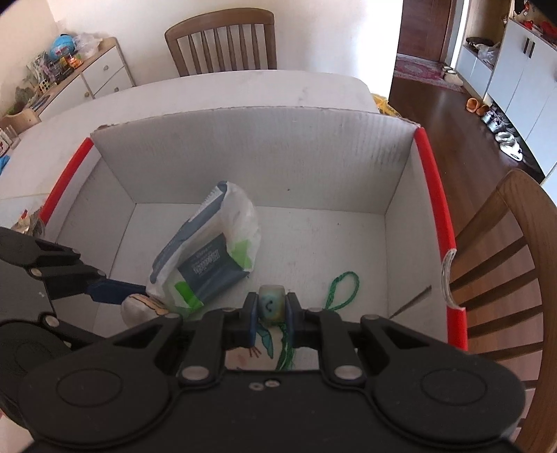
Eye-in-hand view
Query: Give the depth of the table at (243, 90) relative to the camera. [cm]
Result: 37.4 centimeters
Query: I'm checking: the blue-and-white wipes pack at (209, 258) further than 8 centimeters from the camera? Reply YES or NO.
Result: YES
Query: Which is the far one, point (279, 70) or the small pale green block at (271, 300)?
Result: Point (279, 70)
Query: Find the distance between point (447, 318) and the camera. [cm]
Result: 9.3 centimeters
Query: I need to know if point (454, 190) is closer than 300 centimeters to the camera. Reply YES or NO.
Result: YES
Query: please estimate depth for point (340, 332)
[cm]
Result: 7.7 centimeters
